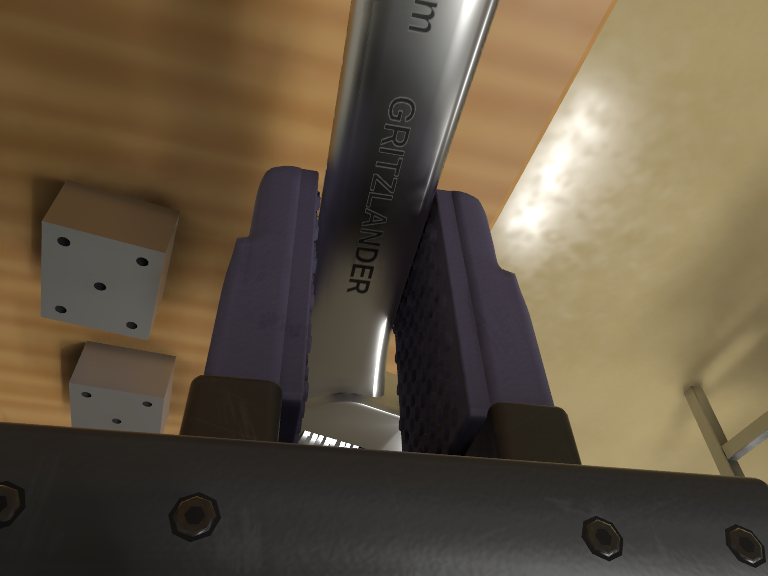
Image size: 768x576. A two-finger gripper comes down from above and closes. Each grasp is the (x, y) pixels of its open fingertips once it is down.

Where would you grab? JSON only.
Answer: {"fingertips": [[25, 231], [197, 274]]}

